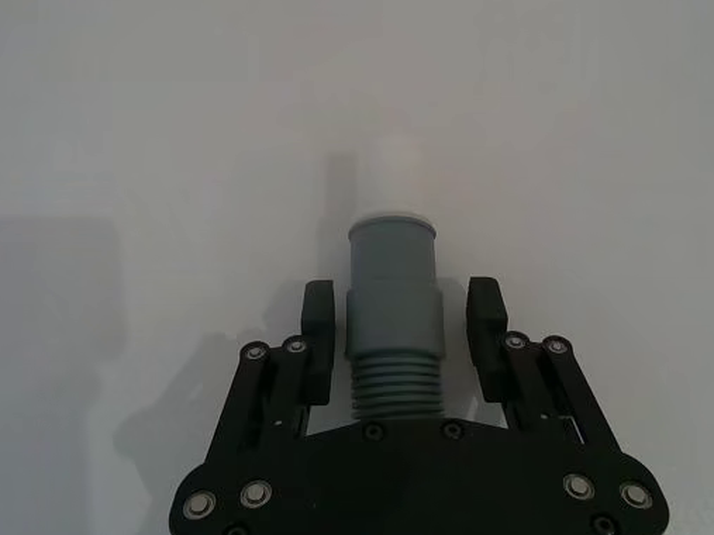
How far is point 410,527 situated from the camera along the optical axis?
91 millimetres

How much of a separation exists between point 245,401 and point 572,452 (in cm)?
7.2

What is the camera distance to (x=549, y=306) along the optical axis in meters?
0.169

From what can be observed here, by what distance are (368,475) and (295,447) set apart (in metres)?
0.017

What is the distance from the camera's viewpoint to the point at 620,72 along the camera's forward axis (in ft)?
0.618

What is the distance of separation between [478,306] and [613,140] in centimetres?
8.0

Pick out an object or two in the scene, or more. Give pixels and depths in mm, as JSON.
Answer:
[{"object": "table", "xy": [637, 114], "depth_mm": 184}]

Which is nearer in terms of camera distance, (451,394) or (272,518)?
(272,518)

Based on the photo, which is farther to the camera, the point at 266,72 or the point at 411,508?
the point at 266,72

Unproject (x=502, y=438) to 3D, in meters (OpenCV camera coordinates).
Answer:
(0.028, 0.032, 0.105)

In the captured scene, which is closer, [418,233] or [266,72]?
[418,233]

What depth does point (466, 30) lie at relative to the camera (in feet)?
0.653

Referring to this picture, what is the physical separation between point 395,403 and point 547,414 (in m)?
0.038

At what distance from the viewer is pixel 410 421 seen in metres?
0.112

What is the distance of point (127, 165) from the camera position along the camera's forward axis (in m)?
0.205

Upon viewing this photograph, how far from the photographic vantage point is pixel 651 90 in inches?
7.33

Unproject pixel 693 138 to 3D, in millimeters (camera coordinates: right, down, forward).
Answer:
(115, -44, 181)

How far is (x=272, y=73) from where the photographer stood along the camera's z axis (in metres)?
0.210
